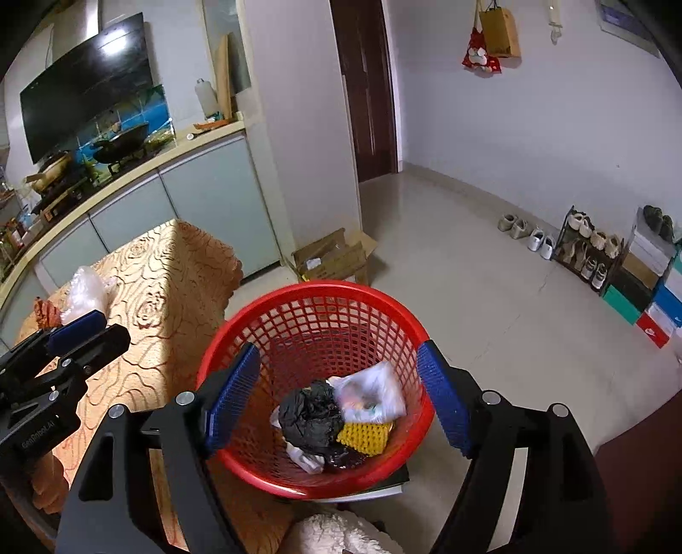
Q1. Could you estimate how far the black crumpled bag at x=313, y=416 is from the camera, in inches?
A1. 8.8 inches

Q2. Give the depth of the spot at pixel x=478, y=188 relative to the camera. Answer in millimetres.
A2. 1637 millimetres

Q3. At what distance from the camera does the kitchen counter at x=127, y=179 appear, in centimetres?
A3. 70.8 centimetres

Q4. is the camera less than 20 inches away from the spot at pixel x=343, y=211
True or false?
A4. false

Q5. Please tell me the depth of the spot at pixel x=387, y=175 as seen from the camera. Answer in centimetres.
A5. 214.3 centimetres

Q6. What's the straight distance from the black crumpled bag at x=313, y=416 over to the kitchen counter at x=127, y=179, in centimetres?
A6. 105.9 centimetres

